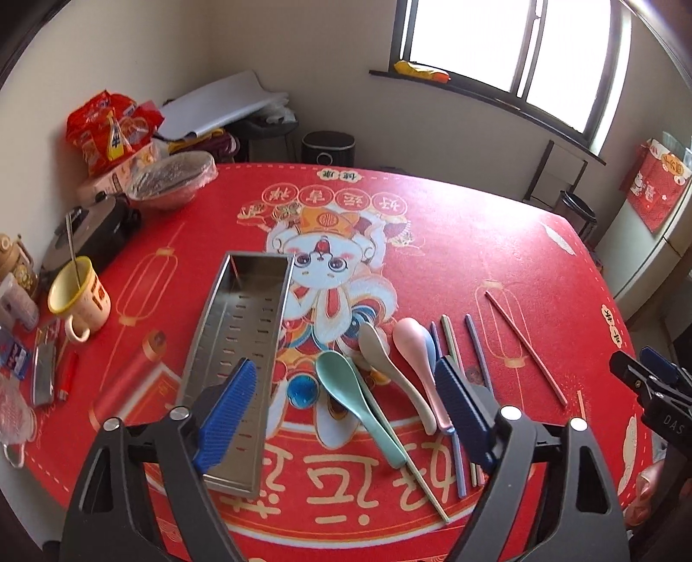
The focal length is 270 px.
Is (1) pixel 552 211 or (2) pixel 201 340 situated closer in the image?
(2) pixel 201 340

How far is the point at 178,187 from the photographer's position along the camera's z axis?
39.5 cm

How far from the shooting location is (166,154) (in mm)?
601

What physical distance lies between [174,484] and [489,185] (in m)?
1.631

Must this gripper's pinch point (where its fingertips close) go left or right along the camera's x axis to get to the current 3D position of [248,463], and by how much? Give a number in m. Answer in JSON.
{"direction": "left", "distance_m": 0.095}

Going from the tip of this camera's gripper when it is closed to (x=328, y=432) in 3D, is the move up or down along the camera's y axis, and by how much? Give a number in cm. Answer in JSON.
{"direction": "down", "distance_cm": 11.4}

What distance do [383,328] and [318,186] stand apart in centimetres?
34.4

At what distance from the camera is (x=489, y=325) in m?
0.342

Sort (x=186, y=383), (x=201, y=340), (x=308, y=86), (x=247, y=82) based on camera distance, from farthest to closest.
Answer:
(x=308, y=86)
(x=247, y=82)
(x=201, y=340)
(x=186, y=383)

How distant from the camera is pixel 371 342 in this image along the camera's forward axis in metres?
0.283

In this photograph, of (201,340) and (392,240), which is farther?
(392,240)

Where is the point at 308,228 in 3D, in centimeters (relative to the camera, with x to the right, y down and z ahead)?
(-6.0, -9.9, 43.8)

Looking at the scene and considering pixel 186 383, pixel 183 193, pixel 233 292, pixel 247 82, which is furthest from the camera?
pixel 247 82

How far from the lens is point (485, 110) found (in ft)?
3.090

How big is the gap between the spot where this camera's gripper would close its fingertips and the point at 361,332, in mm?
168

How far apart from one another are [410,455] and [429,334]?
0.478 feet

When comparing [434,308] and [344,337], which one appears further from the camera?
[434,308]

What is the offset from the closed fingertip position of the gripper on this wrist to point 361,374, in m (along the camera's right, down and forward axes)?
(0.020, 0.063, 0.158)

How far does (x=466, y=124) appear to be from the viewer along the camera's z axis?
1021 millimetres

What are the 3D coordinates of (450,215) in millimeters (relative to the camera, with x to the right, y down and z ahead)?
(220, -148, 504)

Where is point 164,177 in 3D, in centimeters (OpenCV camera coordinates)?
(-36.1, -22.2, 41.6)

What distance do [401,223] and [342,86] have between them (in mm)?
933

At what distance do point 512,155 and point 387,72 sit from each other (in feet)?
2.573

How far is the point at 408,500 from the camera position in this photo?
0.200 metres

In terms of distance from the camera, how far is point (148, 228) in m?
0.418

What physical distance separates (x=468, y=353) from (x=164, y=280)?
451mm

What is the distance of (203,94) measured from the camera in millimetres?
712
